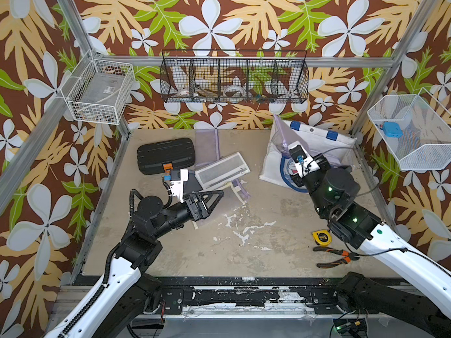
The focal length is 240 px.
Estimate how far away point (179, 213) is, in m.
0.613
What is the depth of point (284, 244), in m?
0.879
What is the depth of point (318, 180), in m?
0.583
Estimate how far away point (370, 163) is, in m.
1.153
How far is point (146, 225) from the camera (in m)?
0.524
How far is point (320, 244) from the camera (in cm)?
85.5
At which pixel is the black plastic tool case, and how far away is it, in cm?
(168, 156), 107.1 cm
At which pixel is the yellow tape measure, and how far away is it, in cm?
(319, 239), 85.4 cm
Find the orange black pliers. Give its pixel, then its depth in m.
(346, 257), 0.842 m
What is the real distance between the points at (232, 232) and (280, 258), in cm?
19.3
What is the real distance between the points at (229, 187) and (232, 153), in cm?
16.5
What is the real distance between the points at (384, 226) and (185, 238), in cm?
64.6
